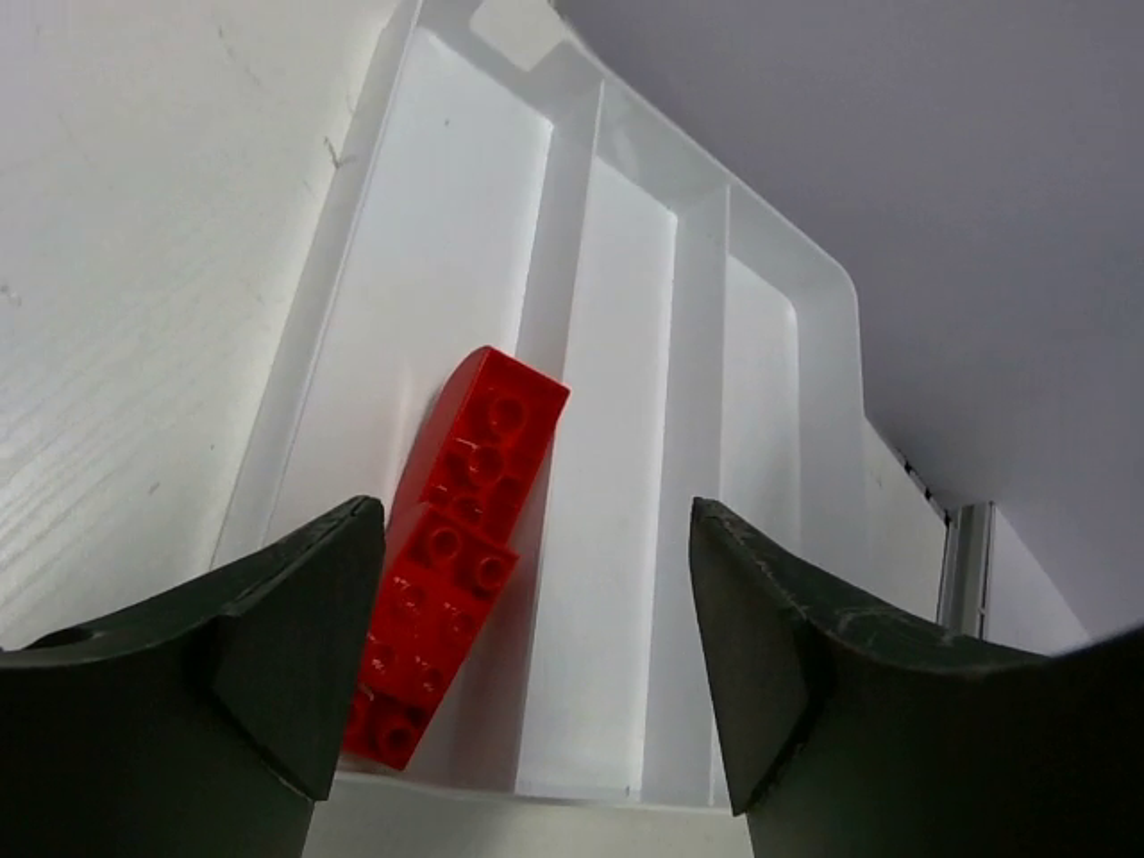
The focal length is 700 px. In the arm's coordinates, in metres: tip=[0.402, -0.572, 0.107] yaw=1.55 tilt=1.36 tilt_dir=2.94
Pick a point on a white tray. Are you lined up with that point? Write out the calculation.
White tray: at (526, 213)
Going straight down, the gripper lands at: (407, 560)
Error right in the image: about 0.042 m
Error up in the image: about 0.147 m
Image right, in the arm's axes = (cos(yaw), sin(yaw)) = (cos(1.55), sin(1.55)) = (0.021, 1.000)
Image up, in the arm's axes = (-sin(yaw), cos(yaw)) = (-1.000, 0.021)
Move = error right * image right + error up * image up = 0.042 * (0.021, 1.000) + 0.147 * (-1.000, 0.021) = (-0.146, 0.045) m
Target = tip + move = (0.402, -0.572) + (-0.146, 0.045) = (0.256, -0.527) m
Length of the move = sqrt((-0.146)^2 + 0.045^2) = 0.153 m
Lined up (within 0.02 m)? 0.153 >= 0.02, so no
